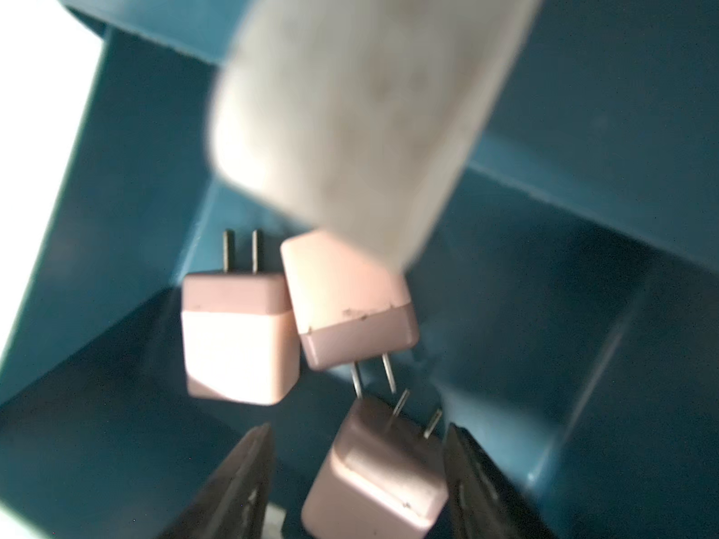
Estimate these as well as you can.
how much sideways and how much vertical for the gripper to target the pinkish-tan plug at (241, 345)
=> left by 1.7 inches and up by 0.7 inches
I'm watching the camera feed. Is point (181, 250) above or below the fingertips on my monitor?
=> above
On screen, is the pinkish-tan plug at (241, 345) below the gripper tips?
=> no
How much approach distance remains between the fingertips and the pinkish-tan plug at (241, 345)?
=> 0.9 inches
